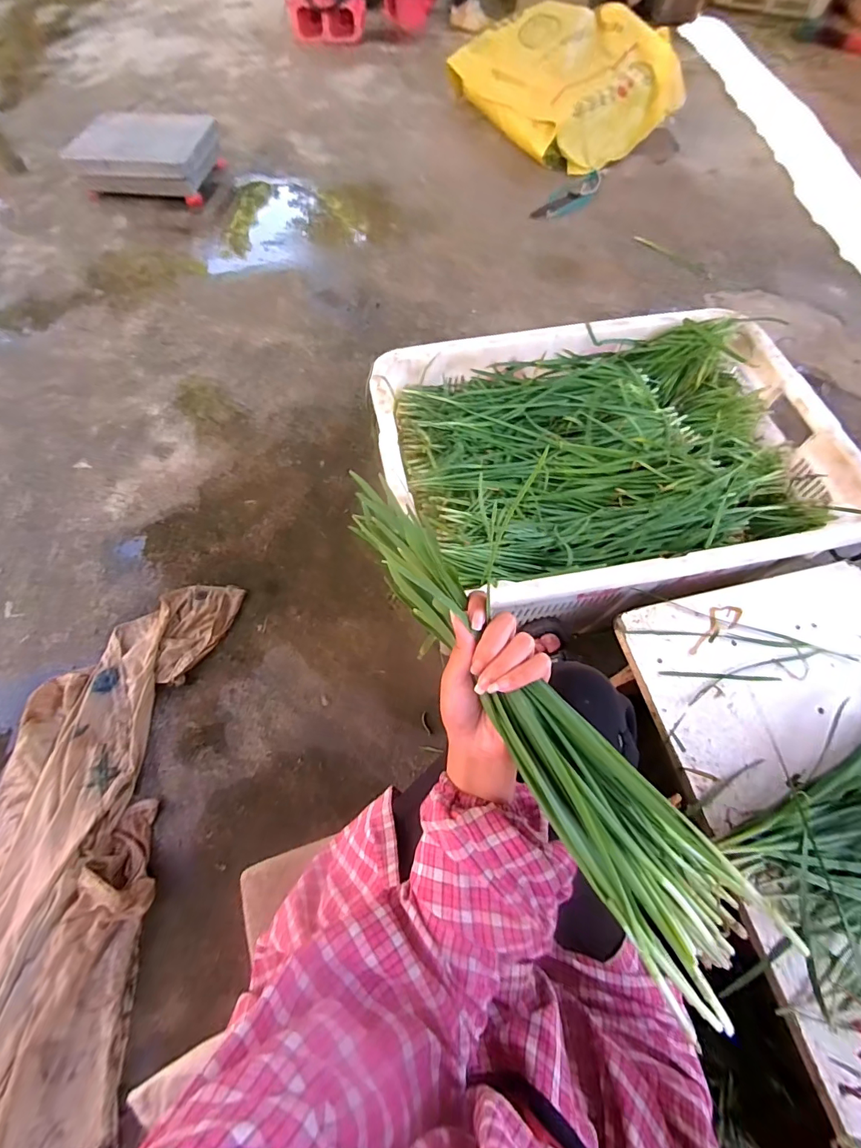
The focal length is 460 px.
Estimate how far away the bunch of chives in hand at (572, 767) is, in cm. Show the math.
Endpoints: (351, 471), (731, 1031)
Real span ≈ 42.2 cm
Span in the image = sqrt((731 - 351)^2 + (1031 - 471)^2) = 677 px
Distance = focal length * real span / span in the image = 460 * 42.2 / 677 = 28.7 cm
